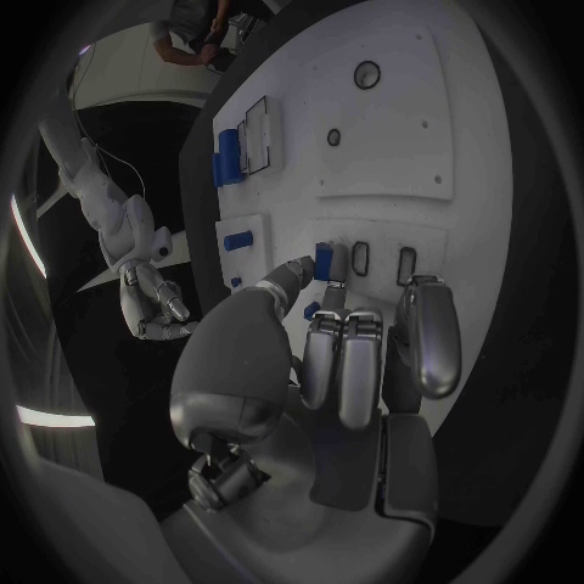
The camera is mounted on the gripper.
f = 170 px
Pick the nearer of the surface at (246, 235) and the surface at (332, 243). the surface at (332, 243)
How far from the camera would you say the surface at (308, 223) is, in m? 0.151 m
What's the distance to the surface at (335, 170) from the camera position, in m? 0.120 m
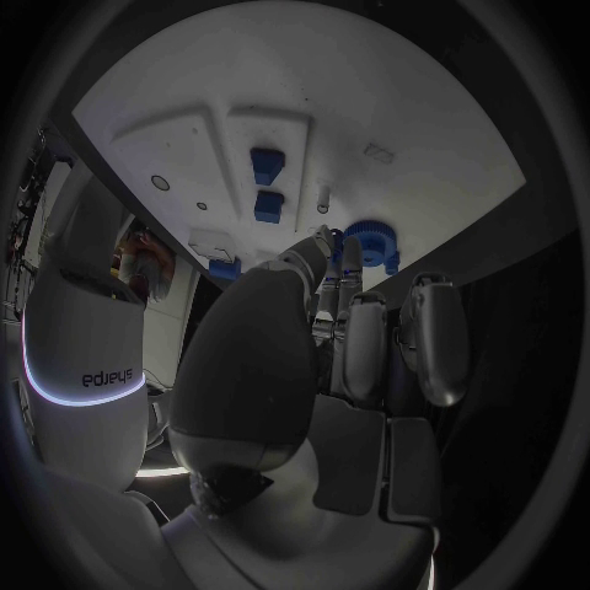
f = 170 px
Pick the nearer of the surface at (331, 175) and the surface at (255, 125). the surface at (255, 125)
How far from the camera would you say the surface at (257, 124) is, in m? 0.081 m
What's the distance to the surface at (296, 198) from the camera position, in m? 0.138 m
